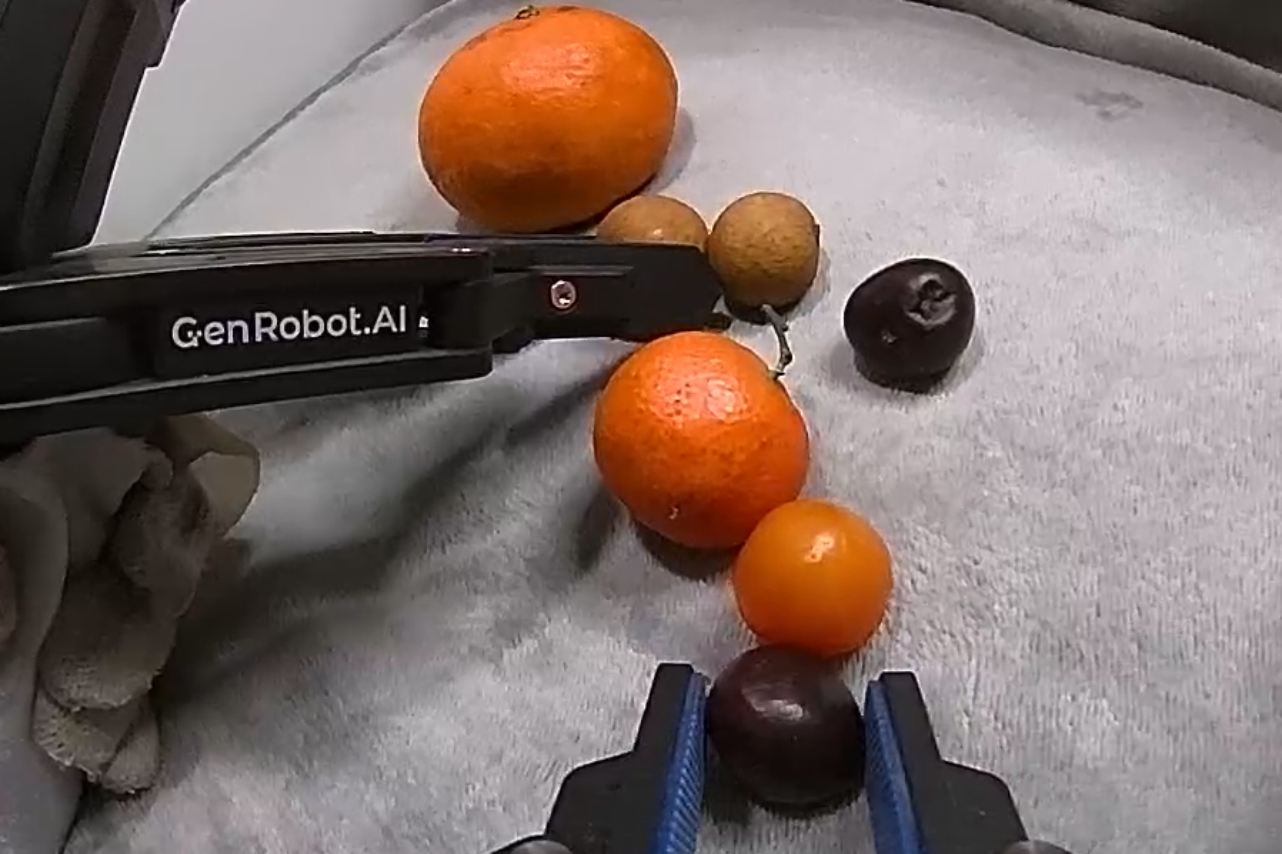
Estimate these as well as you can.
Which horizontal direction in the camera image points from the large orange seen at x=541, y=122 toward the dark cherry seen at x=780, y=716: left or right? right
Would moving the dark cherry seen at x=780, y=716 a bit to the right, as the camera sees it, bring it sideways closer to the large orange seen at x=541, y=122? no
